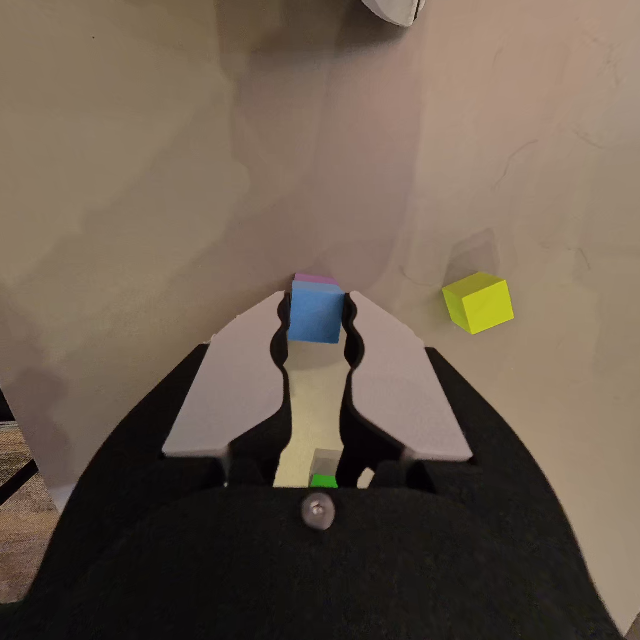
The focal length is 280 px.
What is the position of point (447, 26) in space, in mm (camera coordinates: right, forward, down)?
(62, 138, -145)

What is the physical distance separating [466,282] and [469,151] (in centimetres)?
7.4

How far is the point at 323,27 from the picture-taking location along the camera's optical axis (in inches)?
5.33

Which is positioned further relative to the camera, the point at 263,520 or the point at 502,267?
the point at 502,267

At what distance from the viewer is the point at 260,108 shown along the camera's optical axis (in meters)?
0.145

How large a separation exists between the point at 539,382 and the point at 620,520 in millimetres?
193

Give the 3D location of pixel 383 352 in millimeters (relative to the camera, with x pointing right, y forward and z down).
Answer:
(20, 91, 11)

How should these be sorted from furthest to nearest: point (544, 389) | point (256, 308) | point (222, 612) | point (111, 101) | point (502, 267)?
1. point (544, 389)
2. point (502, 267)
3. point (111, 101)
4. point (256, 308)
5. point (222, 612)

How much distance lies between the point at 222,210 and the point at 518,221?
17.7 centimetres

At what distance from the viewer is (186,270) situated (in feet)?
0.559

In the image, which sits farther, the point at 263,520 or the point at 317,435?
the point at 317,435

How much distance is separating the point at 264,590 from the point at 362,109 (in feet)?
0.615

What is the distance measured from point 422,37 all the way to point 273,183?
0.333 ft

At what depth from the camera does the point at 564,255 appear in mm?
180

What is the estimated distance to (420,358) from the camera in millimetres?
89

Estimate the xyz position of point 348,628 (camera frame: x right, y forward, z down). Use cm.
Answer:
(0.4, 3.8, 4.2)

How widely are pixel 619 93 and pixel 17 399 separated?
0.414 meters

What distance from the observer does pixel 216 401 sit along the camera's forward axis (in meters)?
0.073

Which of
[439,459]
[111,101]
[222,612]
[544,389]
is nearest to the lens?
[222,612]

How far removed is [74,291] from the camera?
0.170 m

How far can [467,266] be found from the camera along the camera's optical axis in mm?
179

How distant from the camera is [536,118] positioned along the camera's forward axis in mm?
154

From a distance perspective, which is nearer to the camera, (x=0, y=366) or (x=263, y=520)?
(x=263, y=520)
